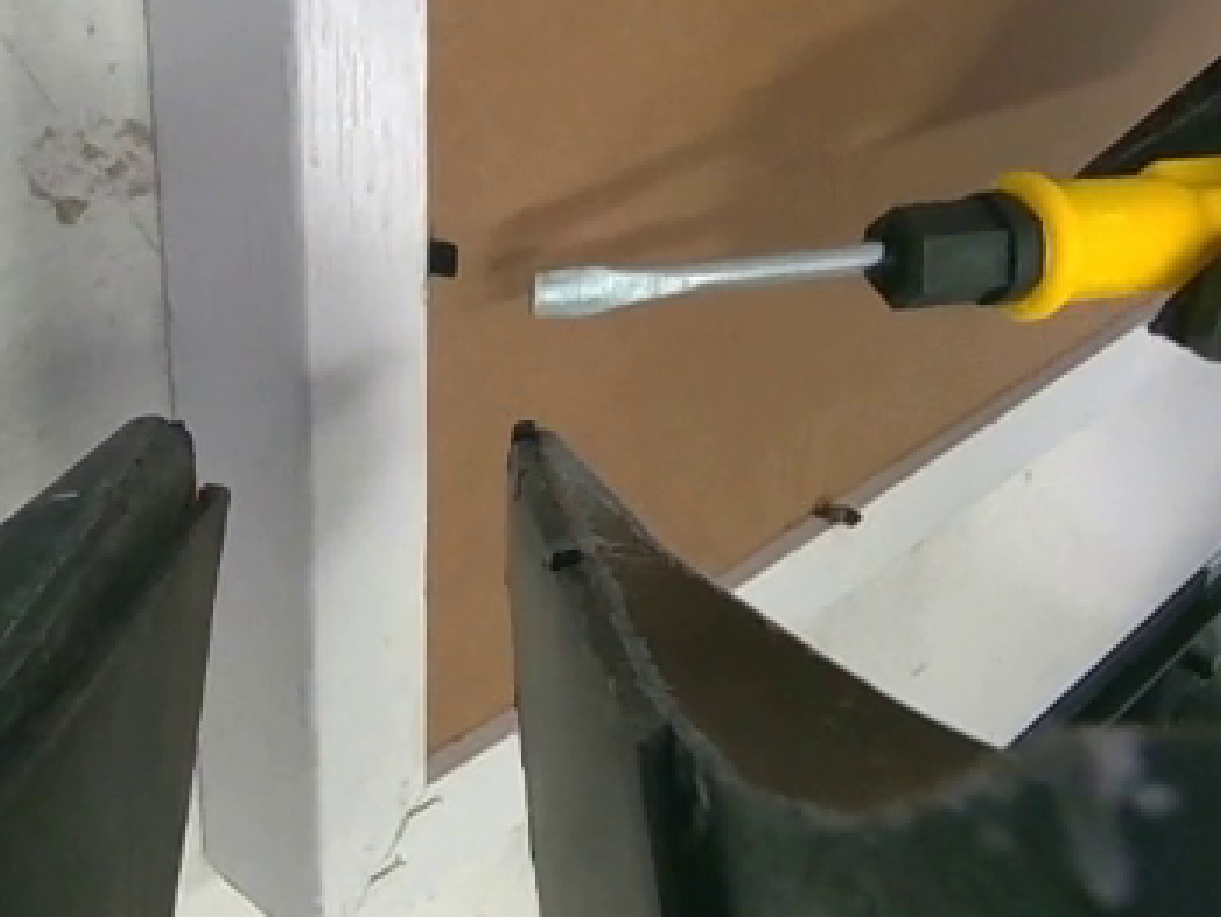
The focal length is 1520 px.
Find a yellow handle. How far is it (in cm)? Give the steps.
Position in the image: (1145, 225)
Endpoints: (1167, 163), (1178, 285)
Size in pixels = sqrt((1178 - 1167)**2 + (285 - 163)**2) = 122 px
Real size ~ 1.6 cm
Depth = focal length * real size / size in pixels = 1520 * 1.6 / 122 = 19.9 cm
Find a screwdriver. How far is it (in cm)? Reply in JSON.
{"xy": [1033, 246], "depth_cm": 18.7}
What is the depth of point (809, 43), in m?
0.218
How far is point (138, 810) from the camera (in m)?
0.112
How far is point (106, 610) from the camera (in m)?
0.102
